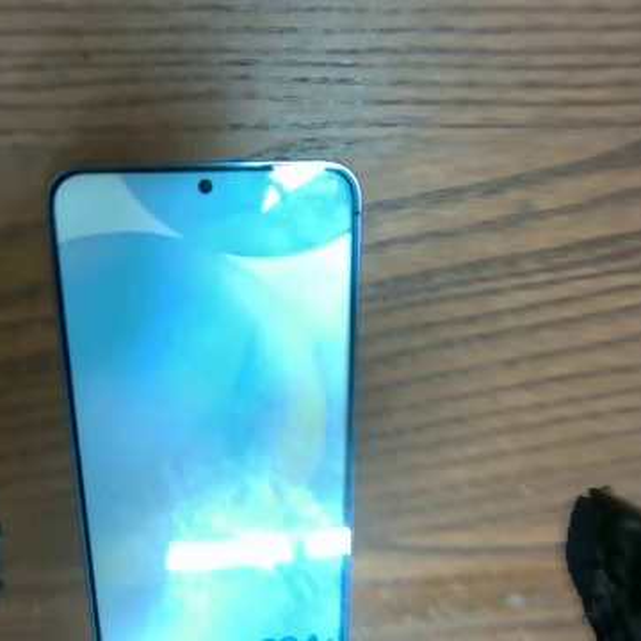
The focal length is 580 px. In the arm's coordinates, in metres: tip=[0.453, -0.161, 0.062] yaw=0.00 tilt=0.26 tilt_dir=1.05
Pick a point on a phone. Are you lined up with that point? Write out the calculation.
Phone: at (207, 250)
Spot straight below the gripper: (238, 402)
Error right in the image ≈ -0.007 m
Error up in the image ≈ 0.039 m
Image right, in the arm's axes = (cos(yaw), sin(yaw)) = (cos(0.00), sin(0.00)) = (1.000, 0.000)
Image up, in the arm's axes = (-sin(yaw), cos(yaw)) = (0.000, 1.000)
Move = error right * image right + error up * image up = -0.007 * (1.000, 0.000) + 0.039 * (0.000, 1.000) = (-0.007, 0.039) m
New position = tip + move = (0.453, -0.161) + (-0.007, 0.039) = (0.446, -0.122) m
Length of the move = sqrt((-0.007)^2 + 0.039^2) = 0.040 m
Lined up (within 0.02 m)? 0.040 >= 0.02, so no
